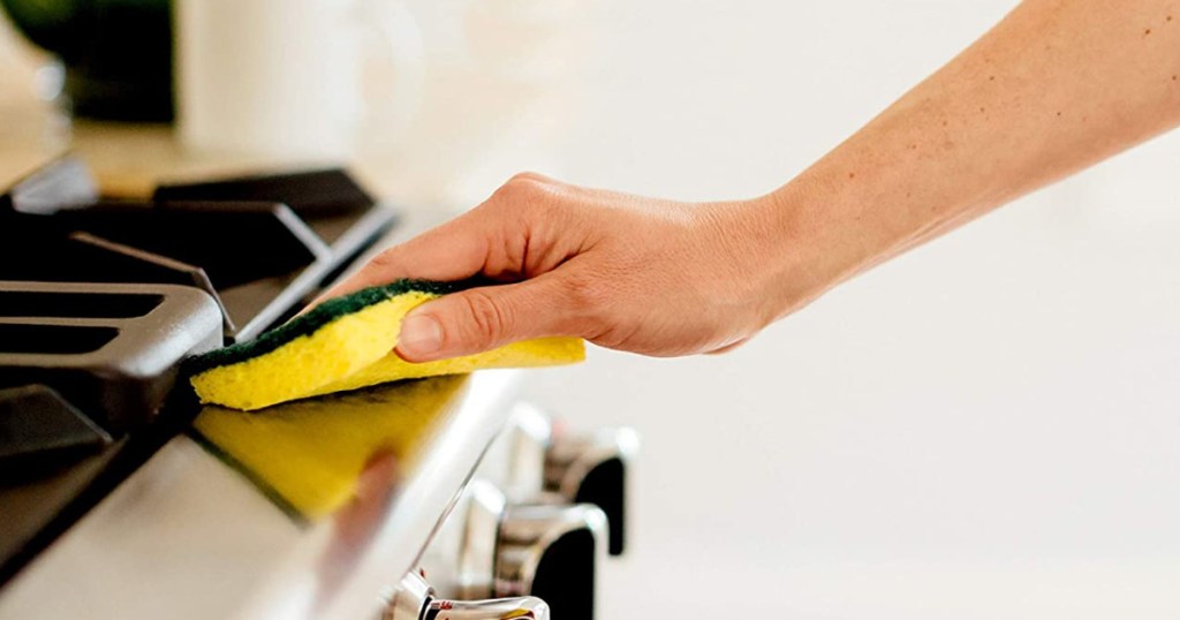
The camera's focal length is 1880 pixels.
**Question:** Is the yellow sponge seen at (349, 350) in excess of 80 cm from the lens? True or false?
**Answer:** False

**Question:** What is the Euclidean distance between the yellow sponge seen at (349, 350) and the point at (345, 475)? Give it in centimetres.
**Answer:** 4.9 cm

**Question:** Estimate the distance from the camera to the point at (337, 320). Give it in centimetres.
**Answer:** 64.3 cm

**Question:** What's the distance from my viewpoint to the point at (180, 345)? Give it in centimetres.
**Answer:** 64.2 cm

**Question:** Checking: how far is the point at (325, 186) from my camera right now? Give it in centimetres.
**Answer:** 92.4 cm

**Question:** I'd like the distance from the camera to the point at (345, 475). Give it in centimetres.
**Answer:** 61.4 cm

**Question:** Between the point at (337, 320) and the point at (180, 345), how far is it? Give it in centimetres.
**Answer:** 5.4 cm

